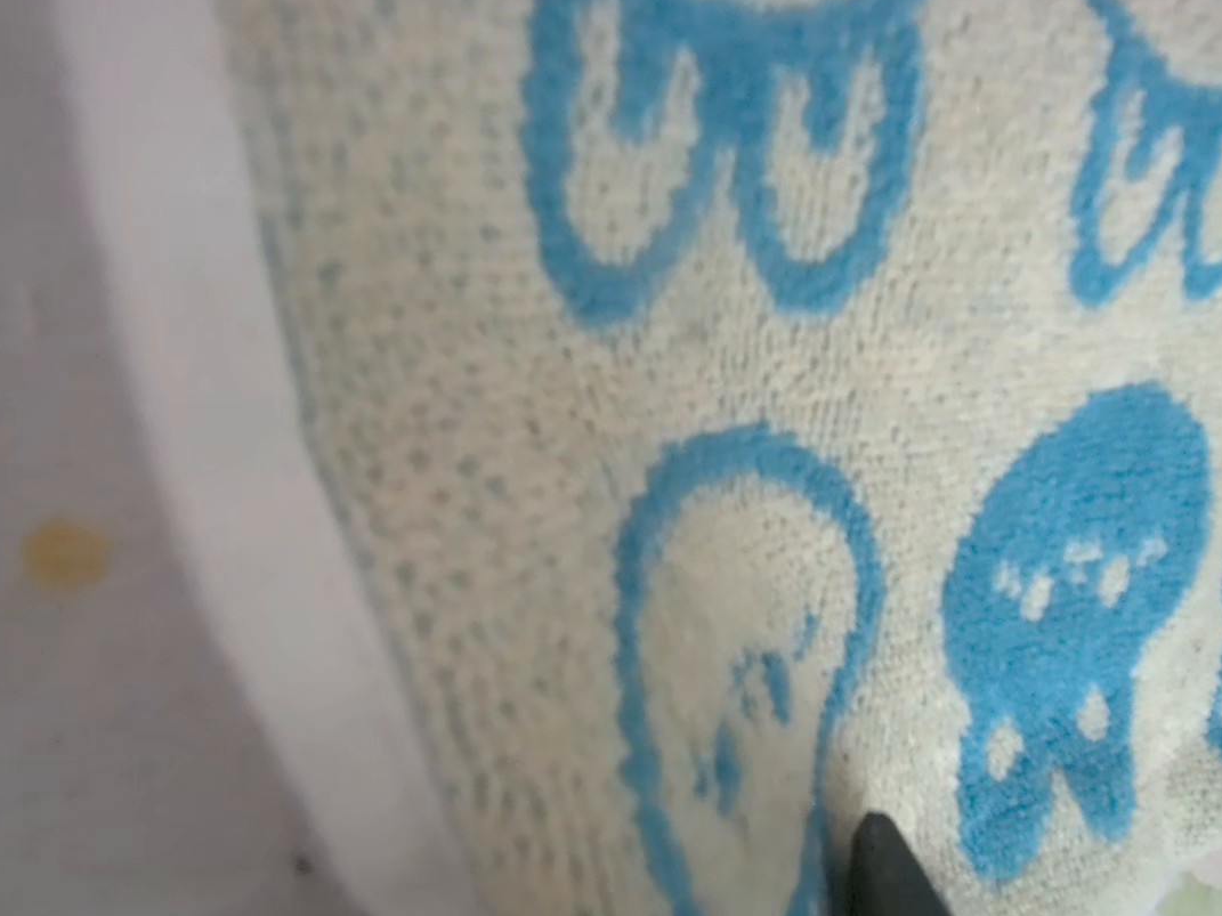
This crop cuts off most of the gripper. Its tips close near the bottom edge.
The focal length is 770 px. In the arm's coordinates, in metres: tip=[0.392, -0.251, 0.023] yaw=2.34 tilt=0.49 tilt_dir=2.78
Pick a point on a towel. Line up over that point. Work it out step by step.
Towel: at (908, 356)
Going straight down, the gripper lands at: (719, 873)
Error right in the picture ~ 0.019 m
Error up in the picture ~ 0.060 m
Picture right, in the arm's axes = (cos(yaw), sin(yaw)) = (cos(2.34), sin(2.34)) = (-0.696, 0.718)
Picture up, in the arm's axes = (-sin(yaw), cos(yaw)) = (-0.718, -0.696)
Move = error right * picture right + error up * picture up = 0.019 * (-0.696, 0.718) + 0.060 * (-0.718, -0.696) = (-0.056, -0.028) m
New position = tip + move = (0.392, -0.251) + (-0.056, -0.028) = (0.336, -0.279) m
Length of the move = sqrt((-0.056)**2 + (-0.028)**2) = 0.063 m
Lined up before moving (within 0.02 m)? 0.063 >= 0.02, so no
